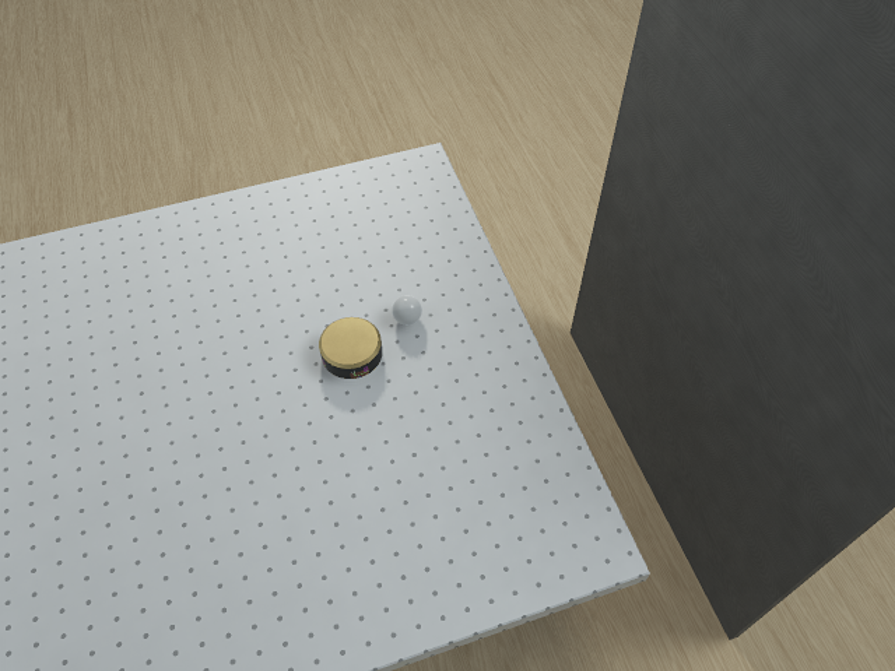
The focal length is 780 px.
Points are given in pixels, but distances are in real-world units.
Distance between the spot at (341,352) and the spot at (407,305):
4.5 inches
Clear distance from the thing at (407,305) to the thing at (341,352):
1.3 inches
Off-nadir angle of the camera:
35 degrees
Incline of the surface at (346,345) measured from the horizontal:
0 degrees
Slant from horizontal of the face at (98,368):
0 degrees
